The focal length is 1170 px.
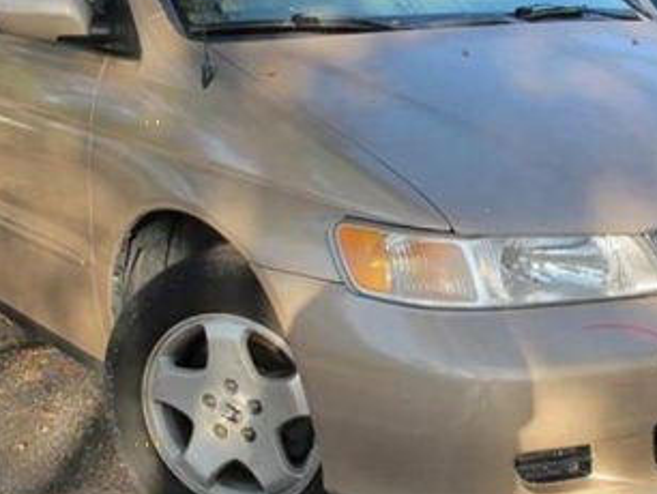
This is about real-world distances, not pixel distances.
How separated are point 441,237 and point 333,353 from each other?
13.0 inches

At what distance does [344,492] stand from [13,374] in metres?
2.05

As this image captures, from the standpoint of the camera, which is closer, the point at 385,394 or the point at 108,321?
the point at 385,394

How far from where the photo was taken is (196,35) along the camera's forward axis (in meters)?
3.03

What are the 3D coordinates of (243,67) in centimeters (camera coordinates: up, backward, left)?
(44, -289, 21)

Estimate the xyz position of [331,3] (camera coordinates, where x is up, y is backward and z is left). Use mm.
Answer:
(684, -3276, -9)

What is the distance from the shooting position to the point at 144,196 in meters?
2.98

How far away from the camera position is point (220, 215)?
2.74 meters

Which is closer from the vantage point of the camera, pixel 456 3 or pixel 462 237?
pixel 462 237

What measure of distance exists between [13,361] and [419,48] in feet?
6.89

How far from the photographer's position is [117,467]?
3.49 metres

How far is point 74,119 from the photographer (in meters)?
3.28

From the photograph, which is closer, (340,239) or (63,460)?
(340,239)

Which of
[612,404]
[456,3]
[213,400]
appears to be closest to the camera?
[612,404]

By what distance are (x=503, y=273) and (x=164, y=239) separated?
1.02 meters

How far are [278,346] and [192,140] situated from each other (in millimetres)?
556

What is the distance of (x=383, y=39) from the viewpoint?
312 cm

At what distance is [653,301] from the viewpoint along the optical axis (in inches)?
94.6

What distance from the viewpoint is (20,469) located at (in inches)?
138

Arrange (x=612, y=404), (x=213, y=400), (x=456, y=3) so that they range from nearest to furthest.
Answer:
(x=612, y=404) → (x=213, y=400) → (x=456, y=3)

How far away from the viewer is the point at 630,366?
2.34m

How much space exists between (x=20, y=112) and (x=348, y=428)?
64.4 inches

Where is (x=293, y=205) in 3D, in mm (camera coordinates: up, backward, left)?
(93, -2591, 77)
